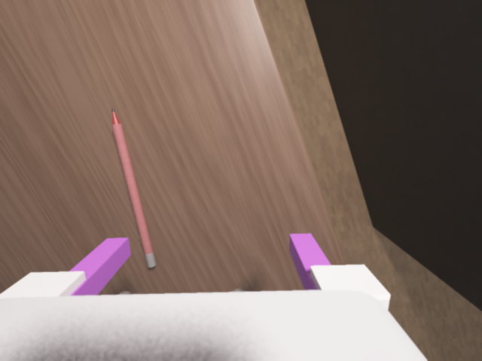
1. Sideways, where's the pen compared to the fingertips in centimetres?
7.4 left
2. To reach the point at (100, 0), how far do I go left or right, up or down, forward or back in centimetres?
8.5 left, then 15.4 up, then 7.9 forward
3. Is the point at (126, 176) inside 24 cm of the manipulator's finger tips? True or false?
True
4. How much reach is still needed along the approach axis to get level with the pen in centimetres?
6.9
5. Ignoring left-right and up-down, how far ahead of the fingers along the gripper's pointing direction is the point at (26, 45) in centimetres?
8.0
6. From the wrist camera, does the point at (26, 45) show up left or right of the gripper?
left
